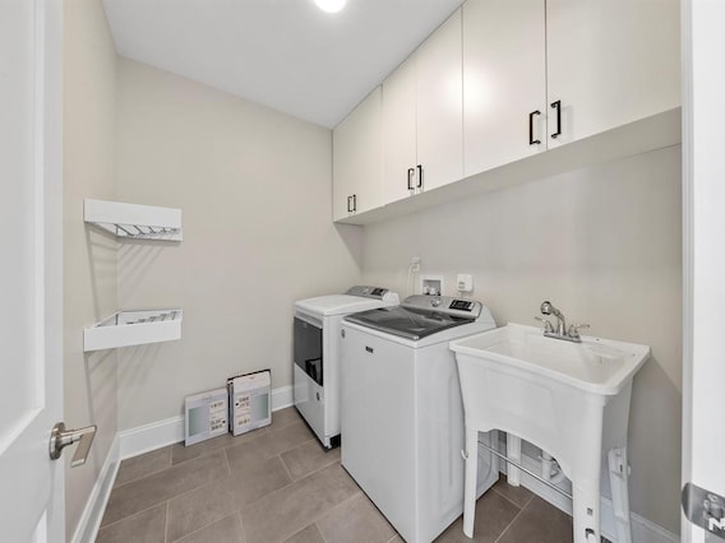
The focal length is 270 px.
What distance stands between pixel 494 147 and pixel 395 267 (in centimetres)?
130

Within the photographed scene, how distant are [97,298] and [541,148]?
7.07ft

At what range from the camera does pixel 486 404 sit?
1.12 meters

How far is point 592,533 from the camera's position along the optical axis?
823mm

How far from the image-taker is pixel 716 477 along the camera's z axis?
33 cm

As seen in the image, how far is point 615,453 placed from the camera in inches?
40.4

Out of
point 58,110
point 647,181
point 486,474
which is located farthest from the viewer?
point 486,474

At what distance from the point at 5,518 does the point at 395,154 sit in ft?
6.32

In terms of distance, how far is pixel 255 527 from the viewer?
4.30ft

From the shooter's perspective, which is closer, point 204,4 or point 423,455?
point 423,455

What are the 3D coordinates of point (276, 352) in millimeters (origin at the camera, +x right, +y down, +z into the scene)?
(-711, 687, 2345)

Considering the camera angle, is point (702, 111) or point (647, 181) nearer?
point (702, 111)

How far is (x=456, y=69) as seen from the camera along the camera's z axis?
1.36 meters

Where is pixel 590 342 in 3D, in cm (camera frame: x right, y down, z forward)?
(108, 33, 120)

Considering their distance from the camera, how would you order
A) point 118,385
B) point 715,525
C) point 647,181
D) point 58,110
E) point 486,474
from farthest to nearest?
1. point 118,385
2. point 486,474
3. point 647,181
4. point 58,110
5. point 715,525

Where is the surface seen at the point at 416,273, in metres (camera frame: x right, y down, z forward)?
(0.45, 0.01, 2.12)

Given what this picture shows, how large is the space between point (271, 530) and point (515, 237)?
193cm

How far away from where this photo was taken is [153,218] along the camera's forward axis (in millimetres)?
1460

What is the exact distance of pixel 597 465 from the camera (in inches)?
32.2

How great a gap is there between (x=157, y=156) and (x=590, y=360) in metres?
2.80

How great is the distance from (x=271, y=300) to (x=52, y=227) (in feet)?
5.82

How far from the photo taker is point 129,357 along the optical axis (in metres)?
1.86

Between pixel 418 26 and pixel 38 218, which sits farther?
pixel 418 26
